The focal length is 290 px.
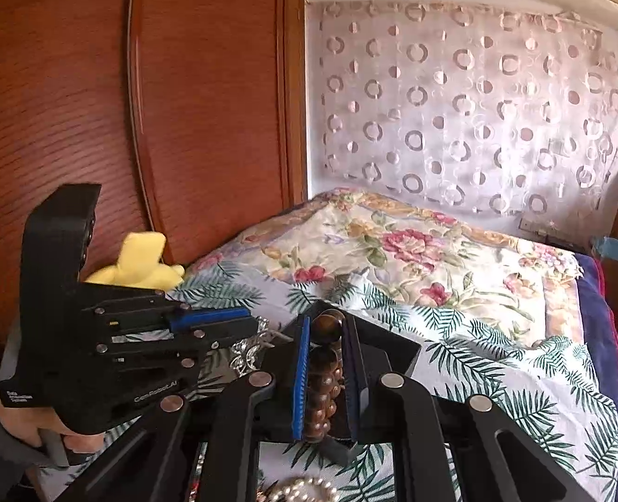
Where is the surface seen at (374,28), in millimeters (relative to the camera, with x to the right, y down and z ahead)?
(439, -1591, 1548)

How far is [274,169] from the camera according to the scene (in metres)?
1.310

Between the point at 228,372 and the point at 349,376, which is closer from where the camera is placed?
the point at 349,376

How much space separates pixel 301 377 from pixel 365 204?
53.00 inches

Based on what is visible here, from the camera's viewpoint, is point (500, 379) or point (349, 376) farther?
point (500, 379)

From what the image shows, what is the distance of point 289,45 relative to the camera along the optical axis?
3.555 feet

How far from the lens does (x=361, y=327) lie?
0.284 metres

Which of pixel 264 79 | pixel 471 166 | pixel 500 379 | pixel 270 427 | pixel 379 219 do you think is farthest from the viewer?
pixel 471 166

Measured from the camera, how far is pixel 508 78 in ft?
4.015

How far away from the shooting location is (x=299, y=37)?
173.1 centimetres

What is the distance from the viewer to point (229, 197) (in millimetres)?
1132

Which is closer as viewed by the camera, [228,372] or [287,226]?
[228,372]

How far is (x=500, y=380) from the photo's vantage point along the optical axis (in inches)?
9.81

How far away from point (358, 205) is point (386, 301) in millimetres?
693

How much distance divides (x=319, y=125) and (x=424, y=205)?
1046 mm

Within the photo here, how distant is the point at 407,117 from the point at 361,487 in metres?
2.043

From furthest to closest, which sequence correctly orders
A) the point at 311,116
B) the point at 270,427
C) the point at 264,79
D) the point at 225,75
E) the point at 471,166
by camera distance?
the point at 311,116 > the point at 471,166 > the point at 264,79 > the point at 225,75 > the point at 270,427

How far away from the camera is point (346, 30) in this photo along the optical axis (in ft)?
5.454

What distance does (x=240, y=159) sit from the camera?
3.674 feet

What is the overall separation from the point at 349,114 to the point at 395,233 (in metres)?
1.266

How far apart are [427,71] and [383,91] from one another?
355mm

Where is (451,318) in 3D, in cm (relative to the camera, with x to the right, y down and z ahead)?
(37.0, 17.7, 66.9)

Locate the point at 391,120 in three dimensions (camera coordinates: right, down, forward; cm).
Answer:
(57.8, -92.9, 183.2)
